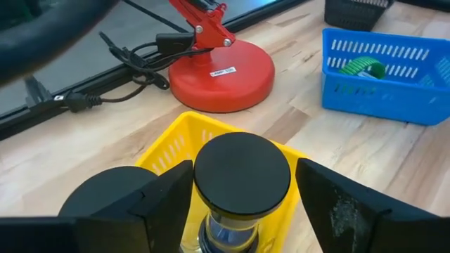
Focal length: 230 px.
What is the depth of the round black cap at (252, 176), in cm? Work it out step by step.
Actual span: about 3.8 cm
Opposite edges: (194, 176), (290, 176)
Span in pixels = 290 - 194 = 96 px
Distance from the camera = focal length * actual span / span in pixels = 230 * 3.8 / 96 = 9.1 cm
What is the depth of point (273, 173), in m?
0.091
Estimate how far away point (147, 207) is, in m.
0.061
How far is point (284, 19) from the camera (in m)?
0.465
